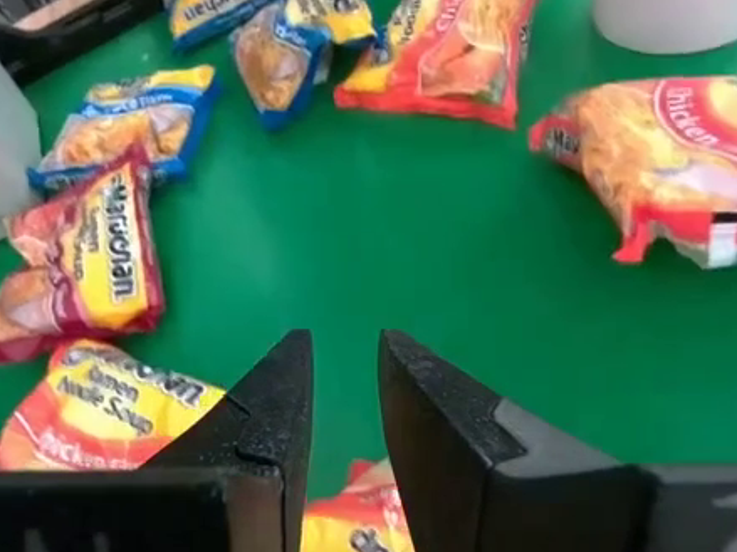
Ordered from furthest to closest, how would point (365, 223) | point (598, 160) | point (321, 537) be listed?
1. point (365, 223)
2. point (598, 160)
3. point (321, 537)

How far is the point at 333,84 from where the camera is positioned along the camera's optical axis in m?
0.398

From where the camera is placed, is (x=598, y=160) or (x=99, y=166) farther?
(x=99, y=166)

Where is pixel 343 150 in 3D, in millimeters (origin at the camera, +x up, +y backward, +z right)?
(82, -356, -17)

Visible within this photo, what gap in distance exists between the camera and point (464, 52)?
0.329 m

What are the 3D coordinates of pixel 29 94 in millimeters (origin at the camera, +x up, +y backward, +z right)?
(186, -521, -346)

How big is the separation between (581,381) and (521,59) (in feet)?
0.695

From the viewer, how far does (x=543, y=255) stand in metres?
0.278

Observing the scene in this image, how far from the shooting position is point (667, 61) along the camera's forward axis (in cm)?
33.0

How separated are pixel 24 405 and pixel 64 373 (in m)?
0.024

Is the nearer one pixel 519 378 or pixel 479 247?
pixel 519 378

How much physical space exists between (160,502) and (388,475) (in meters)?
0.169

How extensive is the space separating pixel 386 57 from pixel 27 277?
0.868ft

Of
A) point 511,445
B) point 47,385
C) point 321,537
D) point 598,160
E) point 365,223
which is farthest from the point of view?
point 365,223

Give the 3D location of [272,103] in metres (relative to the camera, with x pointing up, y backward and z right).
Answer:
(0.117, -0.365, -0.065)

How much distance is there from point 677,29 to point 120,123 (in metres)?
0.352

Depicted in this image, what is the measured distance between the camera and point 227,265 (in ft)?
1.067

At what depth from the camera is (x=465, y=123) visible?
34.2cm

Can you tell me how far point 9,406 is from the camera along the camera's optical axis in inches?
12.03

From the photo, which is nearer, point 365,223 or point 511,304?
point 511,304

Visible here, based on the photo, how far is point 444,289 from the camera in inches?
11.06

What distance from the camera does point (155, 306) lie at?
30.0 centimetres

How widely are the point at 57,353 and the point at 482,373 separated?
22.2cm
